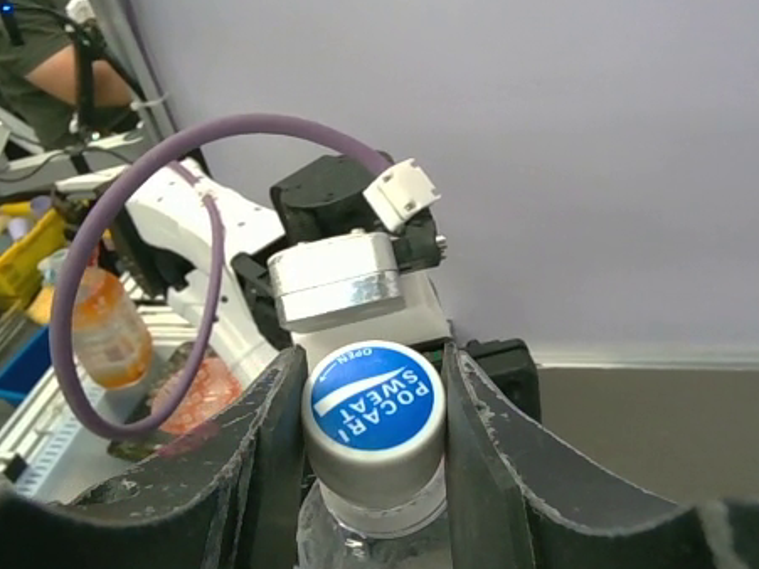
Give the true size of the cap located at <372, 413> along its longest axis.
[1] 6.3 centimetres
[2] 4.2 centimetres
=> [2]
